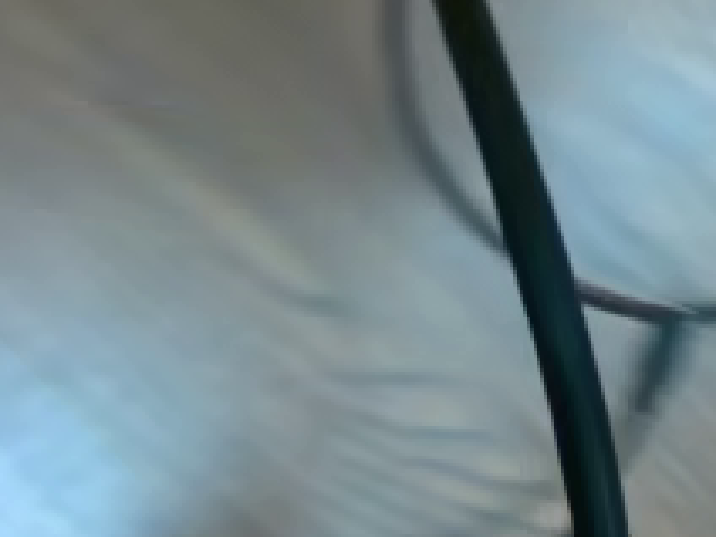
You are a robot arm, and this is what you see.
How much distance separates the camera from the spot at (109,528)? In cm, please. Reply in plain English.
Approximately 41.0 cm.
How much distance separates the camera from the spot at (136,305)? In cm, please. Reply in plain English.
Approximately 39.0 cm.
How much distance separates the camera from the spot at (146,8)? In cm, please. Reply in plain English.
Approximately 36.8 cm.
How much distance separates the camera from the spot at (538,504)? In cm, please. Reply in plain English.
Approximately 40.0 cm.
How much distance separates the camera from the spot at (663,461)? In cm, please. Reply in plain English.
Approximately 39.3 cm.
